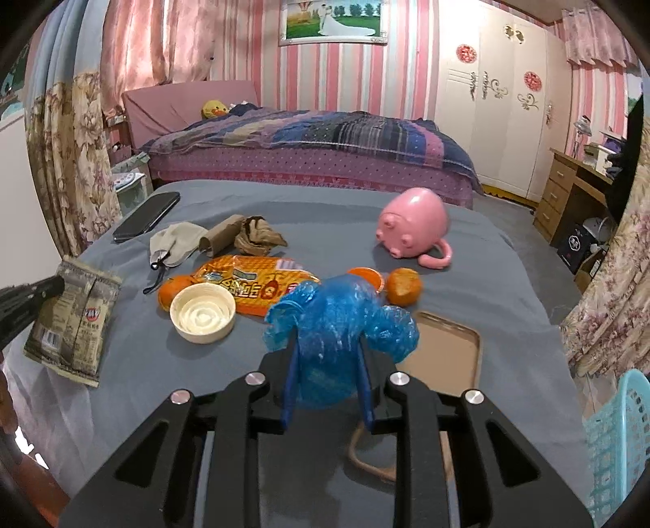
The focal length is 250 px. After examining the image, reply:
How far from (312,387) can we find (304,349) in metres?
0.020

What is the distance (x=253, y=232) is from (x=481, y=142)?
256.8cm

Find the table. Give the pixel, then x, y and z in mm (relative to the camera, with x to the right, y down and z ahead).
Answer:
(467, 243), at (208, -34, 324)

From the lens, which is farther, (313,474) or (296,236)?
(296,236)

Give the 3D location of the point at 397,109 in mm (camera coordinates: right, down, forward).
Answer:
(848, -1867, 2456)

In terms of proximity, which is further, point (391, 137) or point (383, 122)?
point (383, 122)

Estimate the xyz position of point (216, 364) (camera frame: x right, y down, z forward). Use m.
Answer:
(-0.087, 0.078, 0.175)

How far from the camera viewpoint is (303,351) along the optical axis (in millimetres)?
104

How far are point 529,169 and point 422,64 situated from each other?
1.670 metres

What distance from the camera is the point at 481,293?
24.4cm

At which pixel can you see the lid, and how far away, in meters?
[203, 313], 0.201 meters

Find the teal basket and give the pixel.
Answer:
(618,439)

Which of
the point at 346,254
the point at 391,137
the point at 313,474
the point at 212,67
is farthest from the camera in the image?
the point at 212,67

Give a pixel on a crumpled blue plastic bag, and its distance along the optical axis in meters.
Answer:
(337, 325), 0.106 meters

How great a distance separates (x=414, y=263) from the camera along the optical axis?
0.949 ft

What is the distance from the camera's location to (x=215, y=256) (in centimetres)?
28.8

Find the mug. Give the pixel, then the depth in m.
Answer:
[412,223], 0.265 m

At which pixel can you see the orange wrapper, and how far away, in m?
(252, 288), 0.240 m

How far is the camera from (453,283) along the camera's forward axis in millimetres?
259

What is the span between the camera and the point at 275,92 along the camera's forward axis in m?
2.659

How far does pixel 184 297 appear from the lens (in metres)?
0.205

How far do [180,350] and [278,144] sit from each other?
118.3 centimetres

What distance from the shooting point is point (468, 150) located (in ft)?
6.507
